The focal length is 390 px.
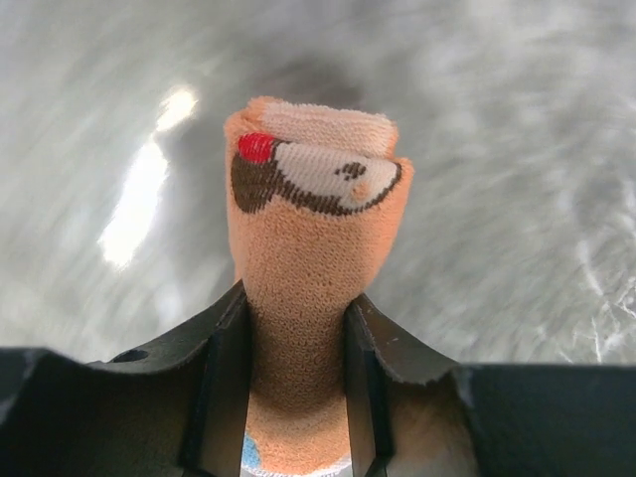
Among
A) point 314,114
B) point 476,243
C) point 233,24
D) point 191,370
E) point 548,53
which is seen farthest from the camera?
point 476,243

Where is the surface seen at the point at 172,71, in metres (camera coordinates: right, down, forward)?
(-0.050, -0.059, 0.134)

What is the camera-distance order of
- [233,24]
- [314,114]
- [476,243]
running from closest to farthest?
[314,114] → [233,24] → [476,243]

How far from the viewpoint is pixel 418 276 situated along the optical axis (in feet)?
0.60

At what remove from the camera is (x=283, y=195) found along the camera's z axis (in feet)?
0.33

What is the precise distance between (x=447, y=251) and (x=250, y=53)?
0.389ft

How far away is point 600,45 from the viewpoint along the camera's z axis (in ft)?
0.51

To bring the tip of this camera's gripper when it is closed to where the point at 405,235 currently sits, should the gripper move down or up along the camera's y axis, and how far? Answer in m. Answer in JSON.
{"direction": "up", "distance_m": 0.020}

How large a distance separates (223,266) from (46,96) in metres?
0.09

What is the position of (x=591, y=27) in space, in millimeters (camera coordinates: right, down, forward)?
(108, -84, 152)

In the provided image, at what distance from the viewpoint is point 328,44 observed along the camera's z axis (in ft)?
0.46

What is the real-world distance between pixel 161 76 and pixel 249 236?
72 mm

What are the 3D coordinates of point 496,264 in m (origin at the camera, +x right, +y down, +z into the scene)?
(0.087, 0.012, 0.188)

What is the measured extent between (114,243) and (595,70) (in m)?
0.21

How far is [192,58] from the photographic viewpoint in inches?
5.25

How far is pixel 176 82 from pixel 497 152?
13.1 centimetres

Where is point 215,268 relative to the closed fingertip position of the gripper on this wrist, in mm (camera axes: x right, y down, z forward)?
(-37, -6, 15)

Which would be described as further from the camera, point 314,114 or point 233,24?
point 233,24

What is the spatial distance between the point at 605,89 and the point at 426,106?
80 millimetres

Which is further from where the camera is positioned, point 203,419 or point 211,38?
point 211,38

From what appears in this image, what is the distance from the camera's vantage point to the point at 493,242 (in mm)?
183

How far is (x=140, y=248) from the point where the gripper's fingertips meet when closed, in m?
0.07

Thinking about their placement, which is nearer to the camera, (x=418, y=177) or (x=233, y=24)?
(x=233, y=24)

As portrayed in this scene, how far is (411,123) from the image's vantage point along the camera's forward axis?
155 mm

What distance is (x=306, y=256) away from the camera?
0.10 meters

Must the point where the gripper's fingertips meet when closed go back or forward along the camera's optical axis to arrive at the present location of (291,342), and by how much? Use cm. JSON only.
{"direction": "back", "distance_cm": 3.5}

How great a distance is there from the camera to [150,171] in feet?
0.48
